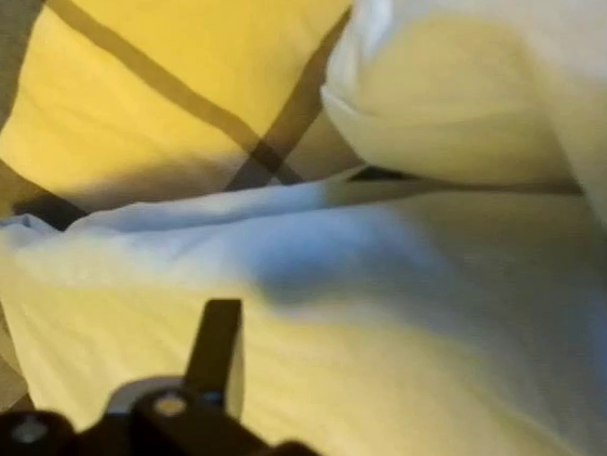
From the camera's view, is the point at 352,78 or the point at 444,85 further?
the point at 352,78

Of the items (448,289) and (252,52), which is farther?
(252,52)

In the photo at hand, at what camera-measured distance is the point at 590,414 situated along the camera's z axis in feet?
0.53

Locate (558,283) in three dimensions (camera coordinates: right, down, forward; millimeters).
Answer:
(48, 11, 150)

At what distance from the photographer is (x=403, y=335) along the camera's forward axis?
180 millimetres

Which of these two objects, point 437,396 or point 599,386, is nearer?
point 599,386

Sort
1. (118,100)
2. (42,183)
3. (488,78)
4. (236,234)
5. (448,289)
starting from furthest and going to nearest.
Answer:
(42,183)
(118,100)
(236,234)
(448,289)
(488,78)

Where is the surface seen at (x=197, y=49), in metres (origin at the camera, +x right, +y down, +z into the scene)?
(-0.028, -0.047, 0.212)

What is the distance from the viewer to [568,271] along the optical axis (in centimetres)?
14.7

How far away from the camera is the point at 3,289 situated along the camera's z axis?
0.28m

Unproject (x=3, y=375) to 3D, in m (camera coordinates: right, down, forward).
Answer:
(-0.123, 0.061, 0.325)

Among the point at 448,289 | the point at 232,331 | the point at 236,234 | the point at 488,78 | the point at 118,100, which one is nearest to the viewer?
the point at 488,78

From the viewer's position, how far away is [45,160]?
272 millimetres

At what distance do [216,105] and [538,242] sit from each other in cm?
10.7

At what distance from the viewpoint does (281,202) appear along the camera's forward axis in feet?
0.67

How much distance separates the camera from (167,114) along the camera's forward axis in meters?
0.23

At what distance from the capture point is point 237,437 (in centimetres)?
10.6

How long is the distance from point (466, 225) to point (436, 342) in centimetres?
2.8

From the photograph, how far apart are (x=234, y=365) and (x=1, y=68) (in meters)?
0.16

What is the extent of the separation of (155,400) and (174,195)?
0.14 m

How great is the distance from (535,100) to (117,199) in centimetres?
18.0

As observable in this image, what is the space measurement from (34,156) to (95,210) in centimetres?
2.8

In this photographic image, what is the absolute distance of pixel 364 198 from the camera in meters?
0.19
